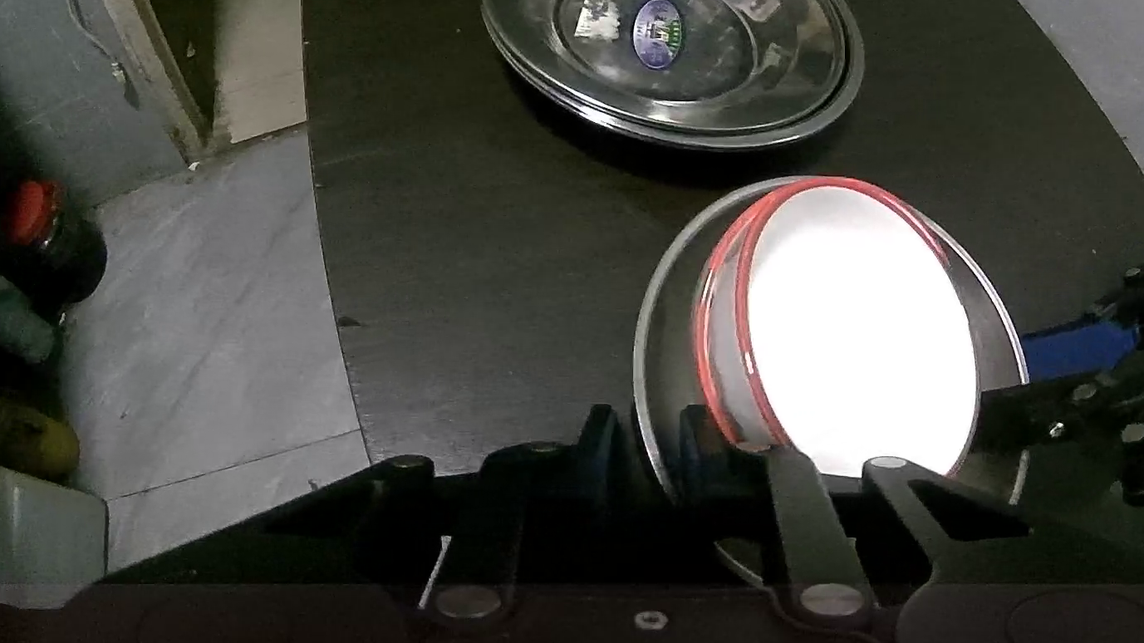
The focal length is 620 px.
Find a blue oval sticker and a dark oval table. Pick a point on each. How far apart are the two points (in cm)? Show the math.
Blue oval sticker: at (659, 33), depth ≈ 26.1 cm
Dark oval table: at (445, 216), depth ≈ 21.3 cm
Offset across the image ≈ 11.4 cm
Depth offset = 26.1 - 21.3 = 4.8 cm
Total distance = √(offset across the image² + depth offset²) = √(11.4² + 4.8²) = 12.4 cm
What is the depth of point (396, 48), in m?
0.242
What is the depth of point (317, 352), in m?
0.871
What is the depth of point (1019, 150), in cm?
30.5
